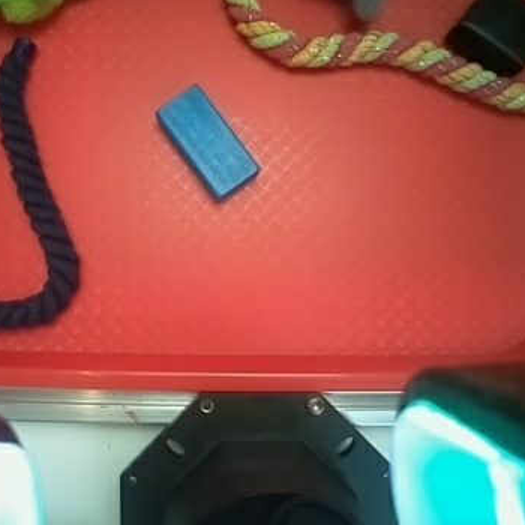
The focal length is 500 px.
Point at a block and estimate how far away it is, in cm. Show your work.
Position in the image: (189, 119)
Endpoints: (175, 99), (239, 186)
Span in the image = √((239 - 175)² + (186 - 99)²) = 108 px
Actual span ≈ 6.2 cm
Depth = focal length × actual span / span in the image = 500 × 6.2 / 108 = 28.7 cm
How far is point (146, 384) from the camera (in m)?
0.27
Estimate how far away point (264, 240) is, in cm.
28.9
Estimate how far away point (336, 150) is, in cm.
29.3
